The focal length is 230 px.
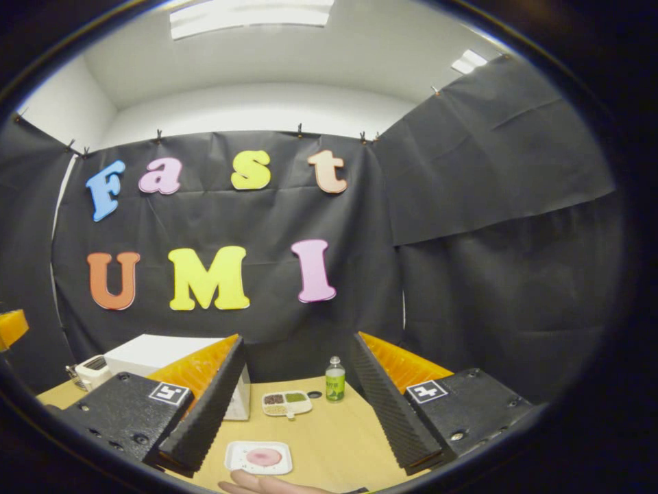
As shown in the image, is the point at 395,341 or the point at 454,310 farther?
the point at 395,341

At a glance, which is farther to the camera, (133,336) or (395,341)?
(395,341)

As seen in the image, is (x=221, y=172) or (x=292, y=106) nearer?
(x=221, y=172)

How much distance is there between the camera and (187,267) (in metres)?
0.789

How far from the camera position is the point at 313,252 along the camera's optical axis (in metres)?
0.987

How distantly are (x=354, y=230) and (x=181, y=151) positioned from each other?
101.3 cm

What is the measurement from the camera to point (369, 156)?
47.31 inches

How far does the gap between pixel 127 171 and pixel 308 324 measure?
1263 millimetres

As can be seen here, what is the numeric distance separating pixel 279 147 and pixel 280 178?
234 mm

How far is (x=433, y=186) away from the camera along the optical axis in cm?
85.7

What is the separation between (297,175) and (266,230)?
36.5 centimetres

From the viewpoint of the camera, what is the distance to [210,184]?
0.892 m

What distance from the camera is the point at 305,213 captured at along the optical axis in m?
1.019

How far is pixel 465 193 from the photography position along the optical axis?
0.719 m

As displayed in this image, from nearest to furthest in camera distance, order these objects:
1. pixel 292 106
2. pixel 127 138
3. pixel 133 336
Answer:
pixel 133 336, pixel 127 138, pixel 292 106

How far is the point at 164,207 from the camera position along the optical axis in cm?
77.9

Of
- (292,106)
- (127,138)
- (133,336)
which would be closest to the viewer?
(133,336)

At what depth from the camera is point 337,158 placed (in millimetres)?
1139

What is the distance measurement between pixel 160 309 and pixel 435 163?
4.600ft

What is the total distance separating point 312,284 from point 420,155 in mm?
860

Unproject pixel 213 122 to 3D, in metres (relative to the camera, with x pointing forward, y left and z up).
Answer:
(0.985, 0.649, 0.871)

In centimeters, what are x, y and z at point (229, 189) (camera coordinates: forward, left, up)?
(92.7, 45.7, 31.3)

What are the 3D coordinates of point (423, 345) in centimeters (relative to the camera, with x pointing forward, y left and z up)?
(85.5, -45.8, -50.0)
